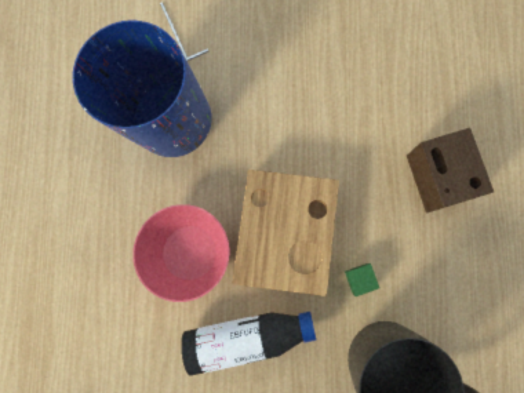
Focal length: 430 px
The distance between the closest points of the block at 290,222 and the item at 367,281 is 19 mm.
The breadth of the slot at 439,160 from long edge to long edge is 10 mm.
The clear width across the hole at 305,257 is 35 mm.
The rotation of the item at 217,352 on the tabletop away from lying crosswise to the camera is 12 degrees.
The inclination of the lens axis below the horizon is 81 degrees.
